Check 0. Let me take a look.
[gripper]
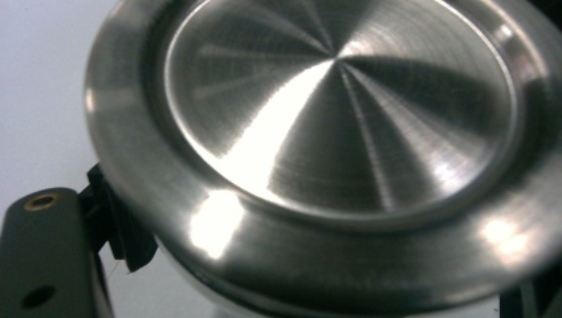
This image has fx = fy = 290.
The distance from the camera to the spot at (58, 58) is 225 mm.
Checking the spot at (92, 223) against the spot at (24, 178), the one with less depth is the spot at (92, 223).
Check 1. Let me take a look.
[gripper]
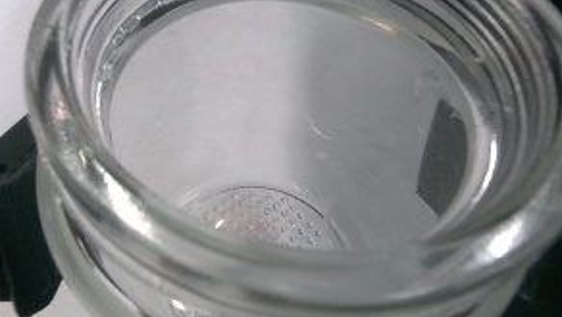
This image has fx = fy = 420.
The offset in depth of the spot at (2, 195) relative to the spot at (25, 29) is -151 mm.
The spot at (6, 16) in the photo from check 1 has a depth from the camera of 223 mm.
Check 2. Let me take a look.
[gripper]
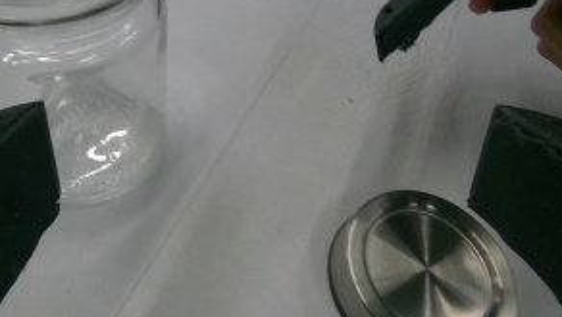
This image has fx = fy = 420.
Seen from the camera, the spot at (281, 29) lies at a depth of 276 mm.
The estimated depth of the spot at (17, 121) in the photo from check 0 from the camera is 194 mm.
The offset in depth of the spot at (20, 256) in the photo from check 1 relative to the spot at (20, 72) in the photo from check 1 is -133 mm.
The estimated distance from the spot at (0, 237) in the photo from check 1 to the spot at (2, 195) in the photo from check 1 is 9 mm.
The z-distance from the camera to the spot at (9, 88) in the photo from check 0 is 208 mm.
